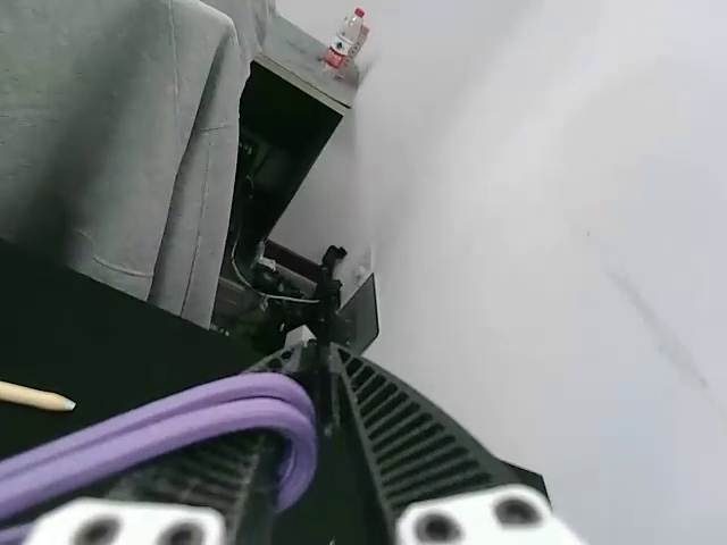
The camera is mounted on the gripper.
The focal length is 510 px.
Is the surface at x=55, y=57 more remote from the camera than the purple strap near x=205, y=420? (Y/N) Answer: Y
Estimate, in the real 3D scene, the distance from the surface at x=55, y=57 to the purple strap near x=205, y=420. [cm] Round it. Answer: 53
camera to the surface at x=297, y=360 distance pls
[cm] Round it. Answer: 12
Estimate the camera's range to the surface at x=89, y=249. [cm] Round it. Answer: 56
